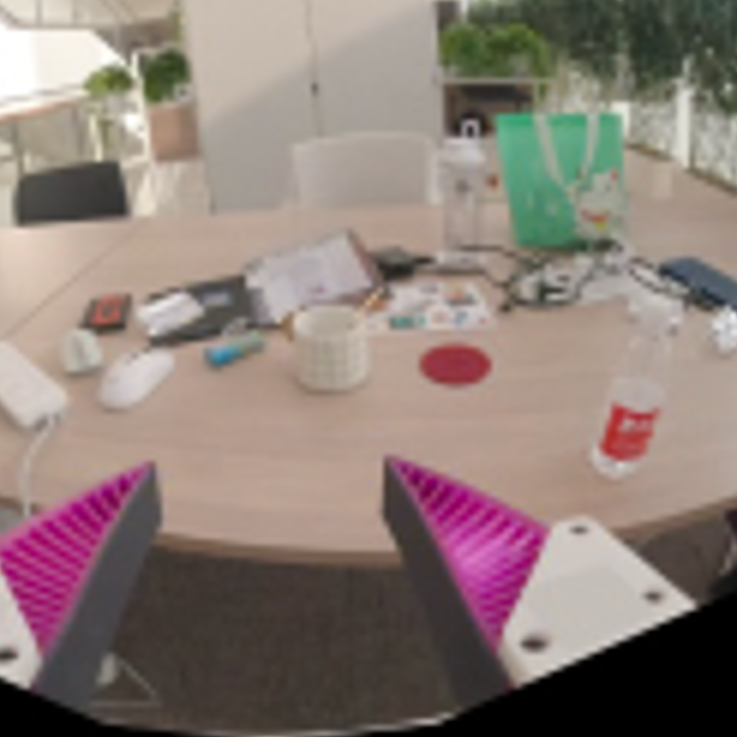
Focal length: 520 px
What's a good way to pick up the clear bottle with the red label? Grip its sides gently, without squeezing hard.
Which is the far one, the dark chair located at 68,194 or the white mug located at 332,350? dark chair
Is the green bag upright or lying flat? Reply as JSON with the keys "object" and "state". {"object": "green bag", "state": "upright"}
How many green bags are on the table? There is one green bag on the table.
